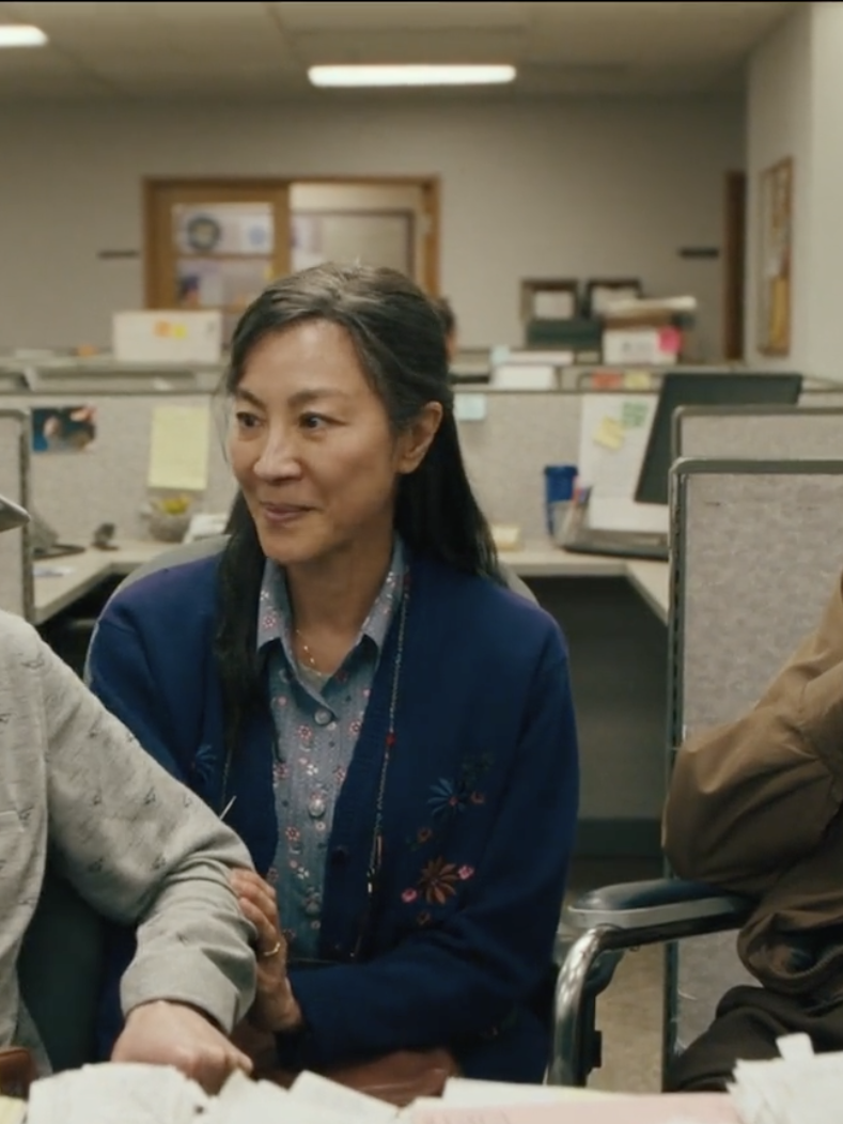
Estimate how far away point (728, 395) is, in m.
3.666
